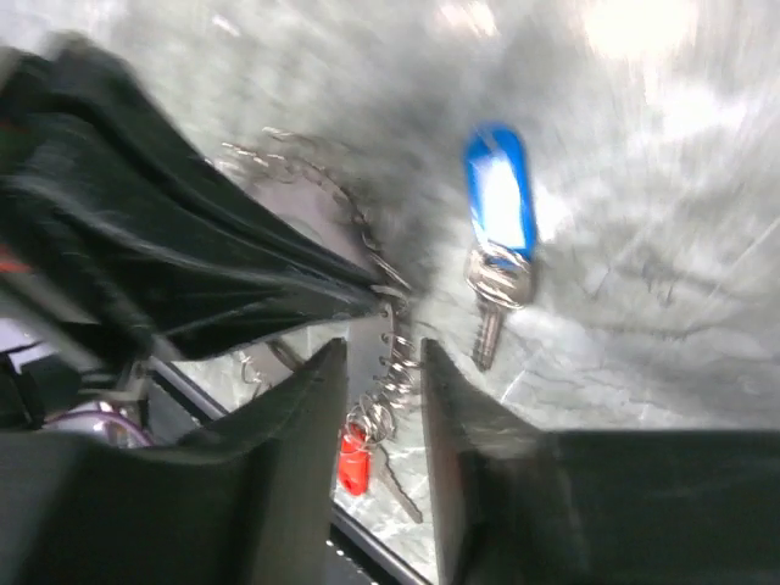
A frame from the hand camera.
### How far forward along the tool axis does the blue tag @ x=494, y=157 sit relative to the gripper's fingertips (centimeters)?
5.7 cm

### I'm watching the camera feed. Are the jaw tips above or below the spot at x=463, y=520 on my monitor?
above

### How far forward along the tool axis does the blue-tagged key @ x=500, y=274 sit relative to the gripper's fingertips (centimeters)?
3.6 cm

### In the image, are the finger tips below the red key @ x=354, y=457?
no

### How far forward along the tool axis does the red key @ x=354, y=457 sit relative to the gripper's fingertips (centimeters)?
1.6 cm

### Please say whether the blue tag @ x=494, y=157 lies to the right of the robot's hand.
yes

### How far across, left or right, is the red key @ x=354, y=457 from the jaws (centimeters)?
left: 2.0 cm

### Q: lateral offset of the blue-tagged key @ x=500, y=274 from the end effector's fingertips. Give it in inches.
right: 1.7 in

